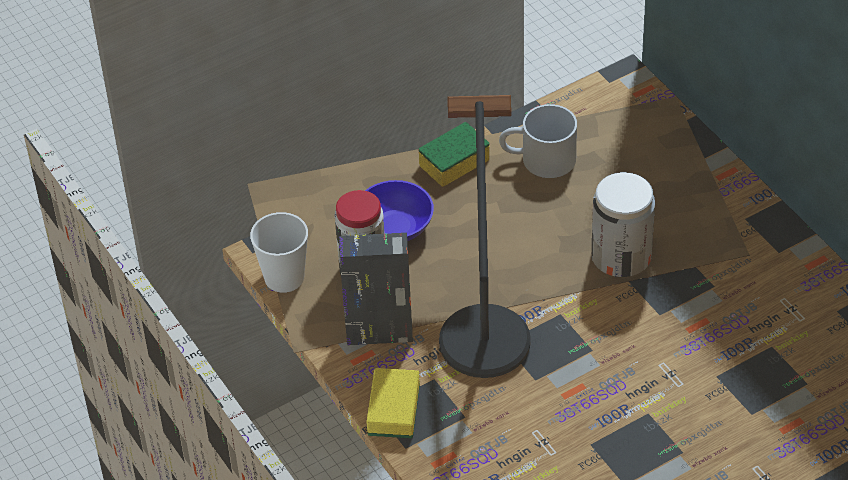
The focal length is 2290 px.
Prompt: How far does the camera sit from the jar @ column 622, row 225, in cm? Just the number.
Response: 328

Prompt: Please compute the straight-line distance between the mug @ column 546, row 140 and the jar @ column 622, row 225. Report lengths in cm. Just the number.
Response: 32

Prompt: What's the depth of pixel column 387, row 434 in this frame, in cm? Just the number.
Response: 319

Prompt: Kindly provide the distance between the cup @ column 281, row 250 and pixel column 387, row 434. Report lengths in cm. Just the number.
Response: 36

